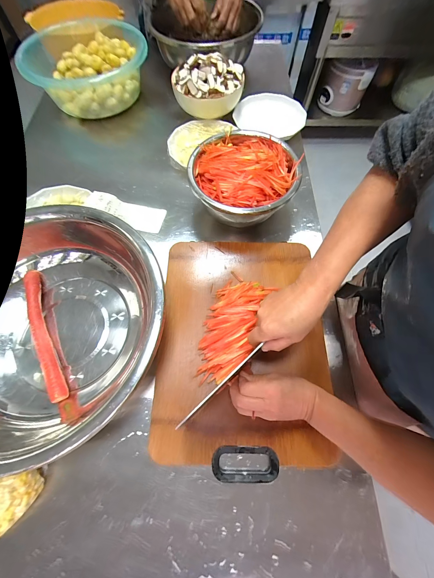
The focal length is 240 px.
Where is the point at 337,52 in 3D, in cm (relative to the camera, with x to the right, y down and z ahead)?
(53.8, -105.6, 108.4)

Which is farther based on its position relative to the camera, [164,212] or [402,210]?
[164,212]

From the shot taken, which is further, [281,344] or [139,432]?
[139,432]

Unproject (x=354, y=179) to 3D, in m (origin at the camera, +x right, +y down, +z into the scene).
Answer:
(0.843, -0.669, 1.489)

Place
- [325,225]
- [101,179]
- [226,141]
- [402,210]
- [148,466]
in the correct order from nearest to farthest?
1. [402,210]
2. [148,466]
3. [226,141]
4. [101,179]
5. [325,225]

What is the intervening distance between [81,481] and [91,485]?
1.7 centimetres

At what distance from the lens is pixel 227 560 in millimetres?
334

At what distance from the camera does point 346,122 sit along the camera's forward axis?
1.469 meters

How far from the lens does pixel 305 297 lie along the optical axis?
30.9cm

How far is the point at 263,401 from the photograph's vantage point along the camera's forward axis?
339mm

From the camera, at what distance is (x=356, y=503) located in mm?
362

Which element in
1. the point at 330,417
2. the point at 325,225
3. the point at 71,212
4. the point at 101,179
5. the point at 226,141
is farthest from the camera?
the point at 325,225

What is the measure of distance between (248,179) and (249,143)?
0.414 feet

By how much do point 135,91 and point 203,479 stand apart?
0.947 metres

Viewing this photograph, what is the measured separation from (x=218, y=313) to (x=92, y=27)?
91.1 cm

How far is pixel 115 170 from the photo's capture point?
633mm

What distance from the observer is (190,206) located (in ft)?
1.915

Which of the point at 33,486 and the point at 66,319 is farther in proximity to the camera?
the point at 66,319

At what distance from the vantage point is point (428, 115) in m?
0.239

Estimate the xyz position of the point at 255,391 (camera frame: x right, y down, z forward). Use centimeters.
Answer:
(5.5, 14.5, 34.4)

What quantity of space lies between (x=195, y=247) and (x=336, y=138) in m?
1.565

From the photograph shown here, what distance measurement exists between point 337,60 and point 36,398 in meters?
1.669

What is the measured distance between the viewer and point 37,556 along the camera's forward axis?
0.338 m
